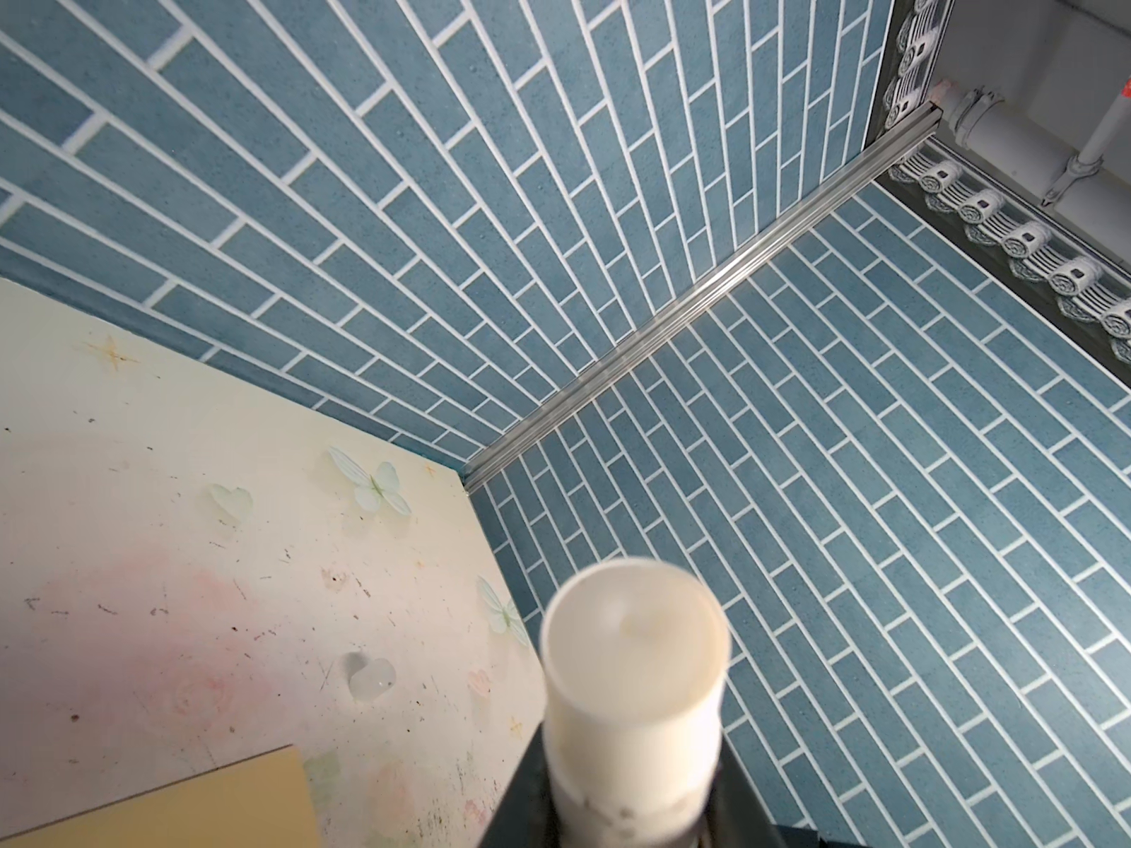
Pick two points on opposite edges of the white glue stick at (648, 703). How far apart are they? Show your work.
Physical span ≈ 2.2 cm
Edge pixels: (547, 703), (719, 703)
Span in pixels = 719 - 547 = 172 px
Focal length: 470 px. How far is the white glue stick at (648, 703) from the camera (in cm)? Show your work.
Depth = focal length * physical span / span in pixels = 470 * 2.2 / 172 = 6.0 cm
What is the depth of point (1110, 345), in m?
0.613
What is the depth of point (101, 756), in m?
0.240
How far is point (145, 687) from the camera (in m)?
0.272
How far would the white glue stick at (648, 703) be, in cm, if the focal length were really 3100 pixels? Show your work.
Depth = focal length * physical span / span in pixels = 3100 * 2.2 / 172 = 39.7 cm
